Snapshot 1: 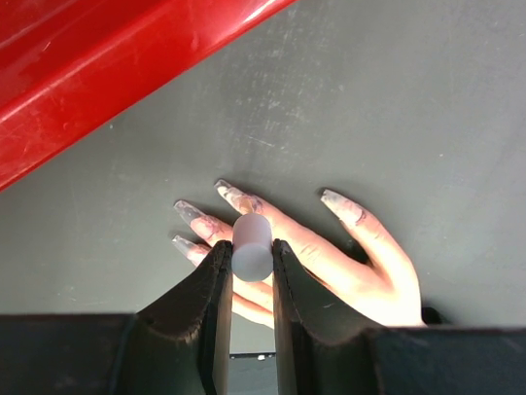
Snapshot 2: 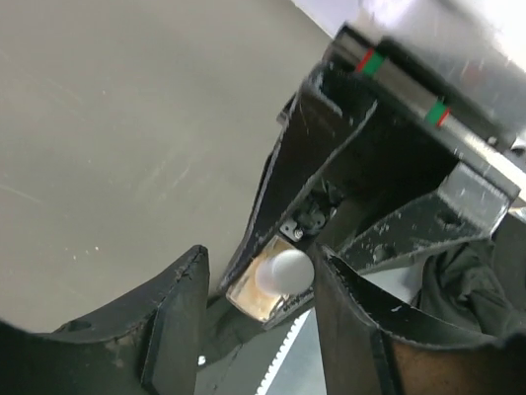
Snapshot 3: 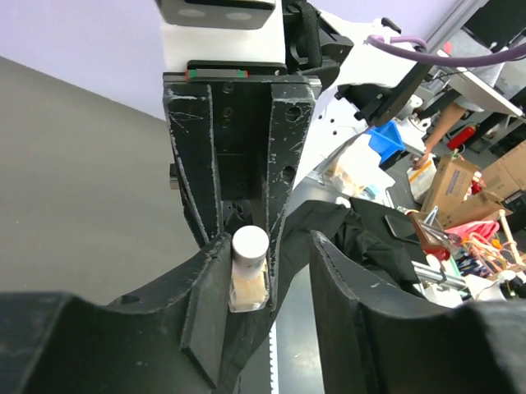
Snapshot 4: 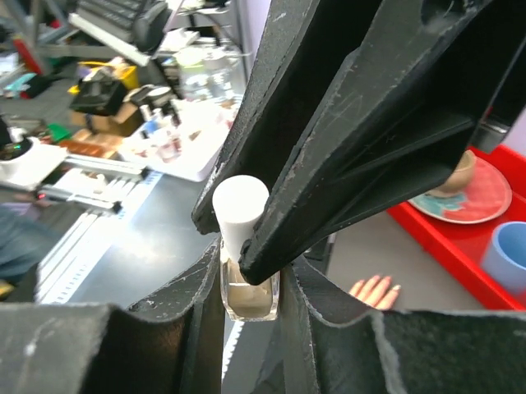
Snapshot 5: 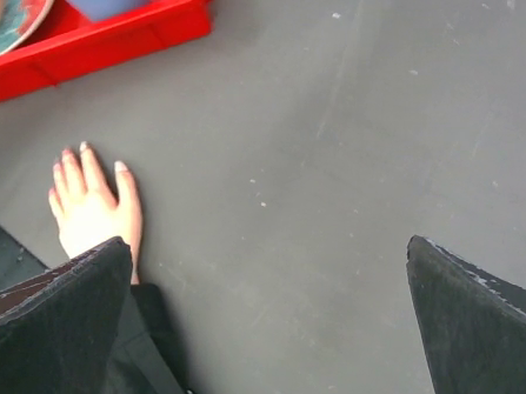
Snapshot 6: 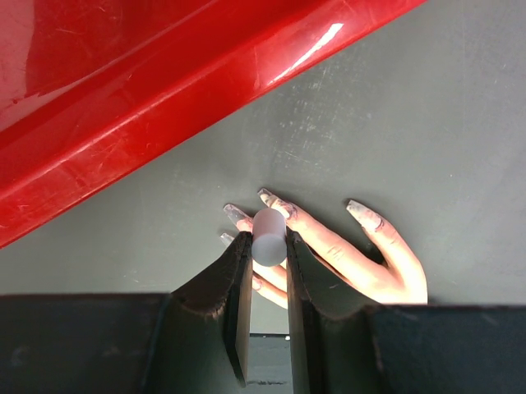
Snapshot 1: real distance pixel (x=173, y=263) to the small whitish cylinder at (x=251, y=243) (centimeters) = 8.6
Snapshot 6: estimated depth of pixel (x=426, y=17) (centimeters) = 15.5
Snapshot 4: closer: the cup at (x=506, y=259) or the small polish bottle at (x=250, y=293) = small polish bottle
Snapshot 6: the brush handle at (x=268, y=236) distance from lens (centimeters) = 13.3
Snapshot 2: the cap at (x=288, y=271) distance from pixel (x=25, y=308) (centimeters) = 44.5
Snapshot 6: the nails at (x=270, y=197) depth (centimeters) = 18.8
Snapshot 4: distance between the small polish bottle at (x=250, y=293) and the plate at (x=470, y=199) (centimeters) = 70.6
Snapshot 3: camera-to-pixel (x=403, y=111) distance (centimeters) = 131.7
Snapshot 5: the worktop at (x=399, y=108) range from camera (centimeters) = 45.2
